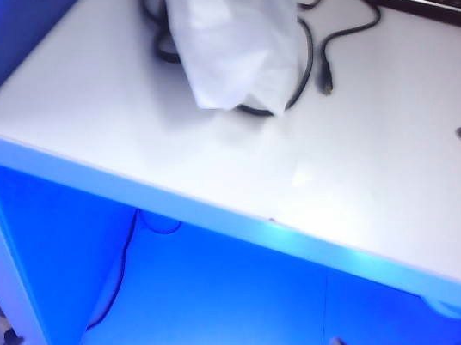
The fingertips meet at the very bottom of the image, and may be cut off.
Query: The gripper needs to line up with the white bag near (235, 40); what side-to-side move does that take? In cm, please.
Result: 1.9 cm to the right, approximately.
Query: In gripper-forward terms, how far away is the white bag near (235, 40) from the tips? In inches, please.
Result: About 7.4 in.
